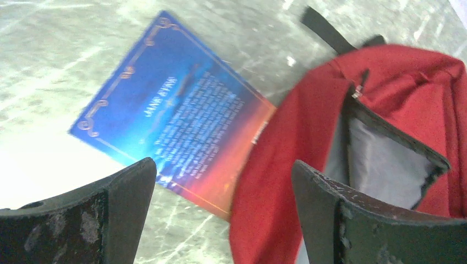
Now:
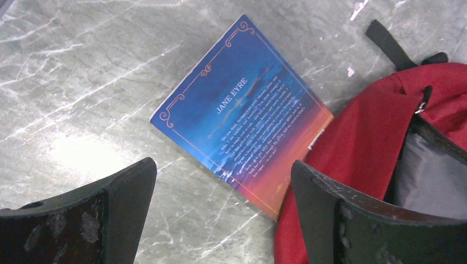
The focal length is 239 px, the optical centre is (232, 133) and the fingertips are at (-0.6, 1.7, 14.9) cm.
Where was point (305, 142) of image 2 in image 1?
[248, 137]
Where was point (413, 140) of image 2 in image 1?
[355, 125]
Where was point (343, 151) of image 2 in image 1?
[287, 142]
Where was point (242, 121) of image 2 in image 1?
[175, 122]
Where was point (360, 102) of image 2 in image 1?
[301, 90]
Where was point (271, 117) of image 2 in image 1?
[208, 115]
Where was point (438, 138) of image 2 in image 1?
[375, 119]
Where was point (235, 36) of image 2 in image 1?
[157, 34]
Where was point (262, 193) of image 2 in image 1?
[208, 195]
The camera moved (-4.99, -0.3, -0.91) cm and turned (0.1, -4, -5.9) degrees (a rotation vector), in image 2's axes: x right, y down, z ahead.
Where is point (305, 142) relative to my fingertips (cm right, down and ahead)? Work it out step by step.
Match in image 1: (248, 137)
Lens distortion: small
Corrected for the turn = (248, 137) rotated by (-0.1, 4, 5.9) degrees = (264, 140)
Disparity in x = 264 - 305 = -41 px
Pixels from centre = 264 - 232 = 32 px
Depth = (focal length · move right - pixels from centre · move ahead) / disparity = (239 · (-4.99) - 32 · (-0.91)) / (-41) = (-1192.61 - (-29.12)) / (-41) = -1163.49 / (-41) = 28.4 cm
Right of the camera = (x - centre x) · depth / focal length = (305 - 232) · 28.4 / 239 = 8.7 cm
Down from the camera = (y - centre y) · depth / focal length = (142 - 133) · 28.4 / 239 = 1.1 cm
Offset = (right, down, depth) - fingertips = (8.7, 1.1, 28.4) - (-0.6, 1.7, 14.9) = (9.3, -0.6, 13.5) cm
Would the fingertips close on that exact spot? no
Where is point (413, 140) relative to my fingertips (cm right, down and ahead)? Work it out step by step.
Match in image 1: (355, 125)
Lens distortion: small
Corrected for the turn = (355, 125) rotated by (-0.1, 4, 5.9) degrees = (377, 139)
Disparity in x = 377 - 413 = -36 px
Pixels from centre = 377 - 232 = 145 px
Depth = (focal length · move right - pixels from centre · move ahead) / disparity = (239 · (-4.99) - 145 · (-0.91)) / (-36) = (-1192.61 - (-131.95)) / (-36) = -1060.66 / (-36) = 29.5 cm
Right of the camera ≈ 22.7 cm
Down from the camera ≈ 0.9 cm
Offset = (right, down, depth) - fingertips = (22.7, 0.9, 29.5) - (-0.6, 1.7, 14.9) = (23.3, -0.8, 14.6) cm
Would the fingertips close on that exact spot? no
